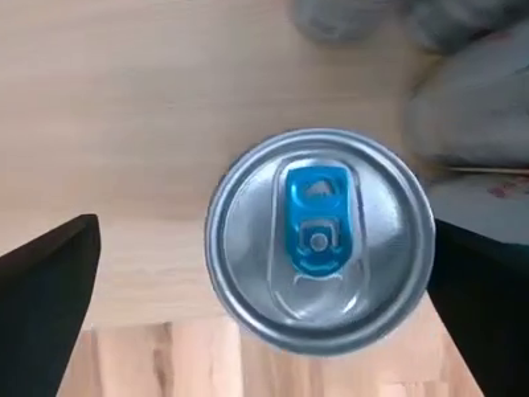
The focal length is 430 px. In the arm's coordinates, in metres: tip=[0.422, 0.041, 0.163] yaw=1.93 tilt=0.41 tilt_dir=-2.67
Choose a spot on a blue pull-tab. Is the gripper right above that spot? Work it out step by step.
Blue pull-tab: pixel (319, 233)
Where the gripper would land: (267, 231)
Offset right in the picture ≈ 0.011 m
Offset up in the picture ≈ 0.001 m
Picture right, in the arm's axes = (cos(yaw), sin(yaw)) = (cos(1.93), sin(1.93)) = (-0.352, 0.936)
Picture up, in the arm's axes = (-sin(yaw), cos(yaw)) = (-0.936, -0.352)
Move = offset right × picture right + offset up × picture up = 0.011 × (-0.352, 0.936) + 0.001 × (-0.936, -0.352) = (-0.005, 0.010) m
Target = tip + move = (0.422, 0.041) + (-0.005, 0.010) = (0.417, 0.051) m
Length of the move = √((-0.005)² + 0.010²) = 0.011 m
Lined up (within 0.02 m)? 0.011 < 0.02, so yes
